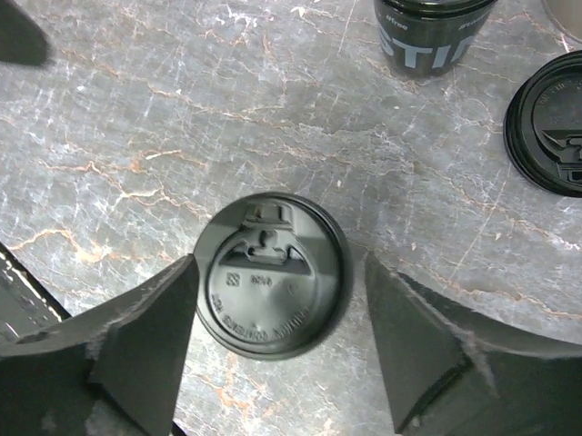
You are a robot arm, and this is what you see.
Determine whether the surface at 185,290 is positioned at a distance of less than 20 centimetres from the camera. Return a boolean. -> True
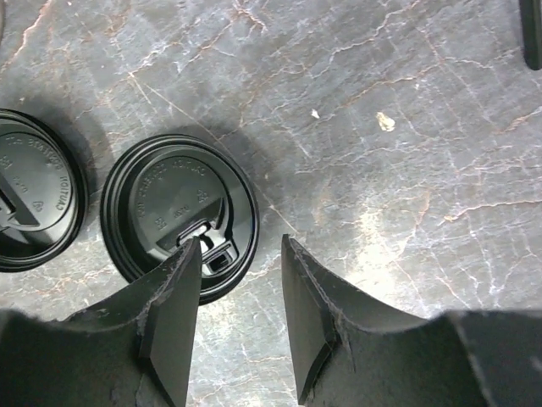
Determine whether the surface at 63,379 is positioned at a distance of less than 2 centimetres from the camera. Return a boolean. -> False
